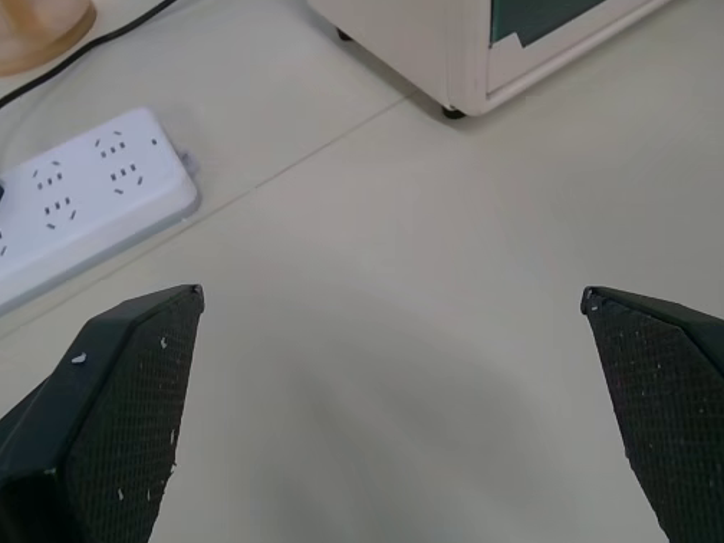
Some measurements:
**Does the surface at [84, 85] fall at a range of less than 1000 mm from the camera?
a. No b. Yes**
b

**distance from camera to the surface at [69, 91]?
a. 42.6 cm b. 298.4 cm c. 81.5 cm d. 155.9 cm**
a

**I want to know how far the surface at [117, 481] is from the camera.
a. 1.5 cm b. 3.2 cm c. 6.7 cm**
c

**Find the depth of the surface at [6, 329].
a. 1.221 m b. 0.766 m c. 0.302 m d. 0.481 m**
c

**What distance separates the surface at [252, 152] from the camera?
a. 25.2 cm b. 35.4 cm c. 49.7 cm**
b

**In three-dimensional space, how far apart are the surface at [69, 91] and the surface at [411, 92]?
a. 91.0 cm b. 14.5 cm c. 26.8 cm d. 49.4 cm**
c

